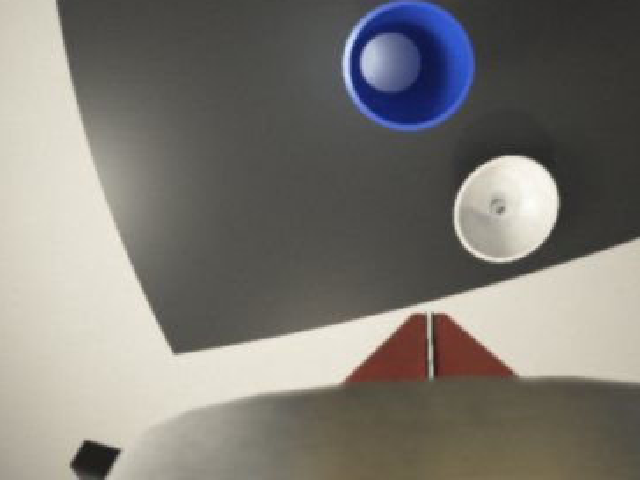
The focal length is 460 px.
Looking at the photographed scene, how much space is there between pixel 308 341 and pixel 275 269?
1071mm

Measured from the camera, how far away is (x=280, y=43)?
0.327 meters

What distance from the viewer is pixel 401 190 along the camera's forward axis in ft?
1.207

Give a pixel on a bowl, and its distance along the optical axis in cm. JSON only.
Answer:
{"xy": [519, 217], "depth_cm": 36.7}

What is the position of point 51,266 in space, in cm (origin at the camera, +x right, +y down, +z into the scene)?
(-89.8, 10.9, 137.6)

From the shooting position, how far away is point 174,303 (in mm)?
417

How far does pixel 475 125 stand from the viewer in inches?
13.57

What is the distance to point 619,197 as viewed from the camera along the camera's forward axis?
0.362 metres

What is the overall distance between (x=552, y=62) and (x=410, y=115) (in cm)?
15.7

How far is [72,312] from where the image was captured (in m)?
1.437

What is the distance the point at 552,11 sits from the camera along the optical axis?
11.96 inches

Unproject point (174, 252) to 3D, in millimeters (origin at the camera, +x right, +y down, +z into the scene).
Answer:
(-128, 13, 397)

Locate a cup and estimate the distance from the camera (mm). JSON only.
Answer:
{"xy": [408, 65], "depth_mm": 326}

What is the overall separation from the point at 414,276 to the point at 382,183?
3.53 inches

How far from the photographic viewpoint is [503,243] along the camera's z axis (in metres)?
0.367
